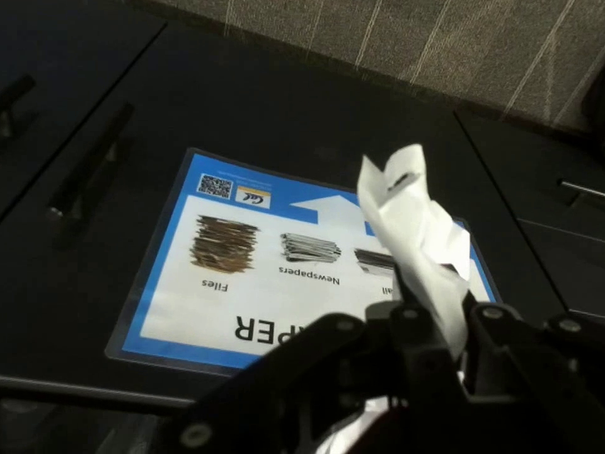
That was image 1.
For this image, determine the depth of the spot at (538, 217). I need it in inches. Approx. 20.8 in
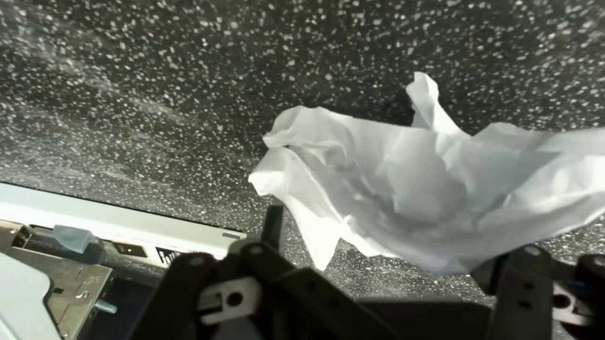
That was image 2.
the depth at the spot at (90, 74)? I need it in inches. Approx. 7.0 in
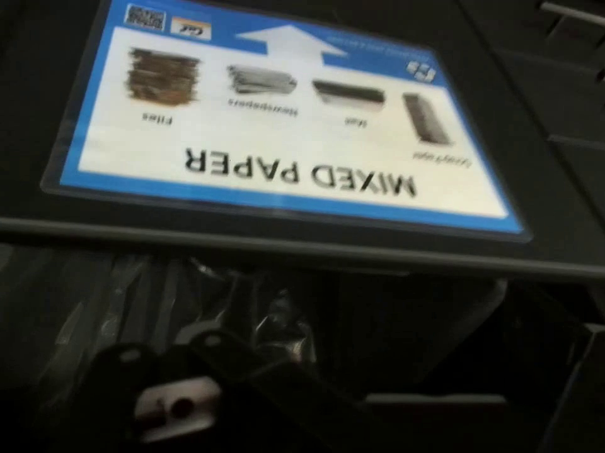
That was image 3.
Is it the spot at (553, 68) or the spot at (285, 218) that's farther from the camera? The spot at (553, 68)
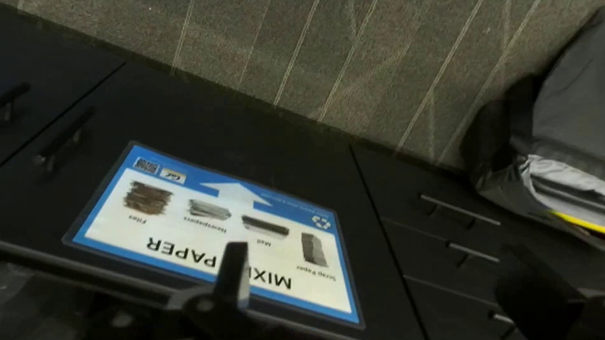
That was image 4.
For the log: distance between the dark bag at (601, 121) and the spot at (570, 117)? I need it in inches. Approx. 2.8 in
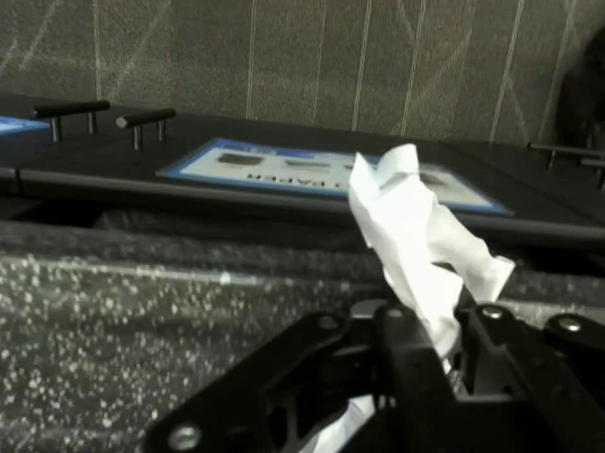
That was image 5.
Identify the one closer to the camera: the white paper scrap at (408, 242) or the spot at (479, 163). The white paper scrap at (408, 242)
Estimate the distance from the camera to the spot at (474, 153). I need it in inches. Approx. 28.0 in
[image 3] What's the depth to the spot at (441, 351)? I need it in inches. Approx. 17.1 in
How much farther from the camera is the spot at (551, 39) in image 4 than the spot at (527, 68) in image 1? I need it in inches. 7.9 in
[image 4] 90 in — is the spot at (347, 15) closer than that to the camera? Yes
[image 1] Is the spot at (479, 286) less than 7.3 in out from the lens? No
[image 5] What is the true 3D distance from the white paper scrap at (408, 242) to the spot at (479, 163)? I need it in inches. Approx. 20.6 in
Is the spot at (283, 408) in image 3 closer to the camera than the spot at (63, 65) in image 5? Yes
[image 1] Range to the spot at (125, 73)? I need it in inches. Approx. 20.2 in
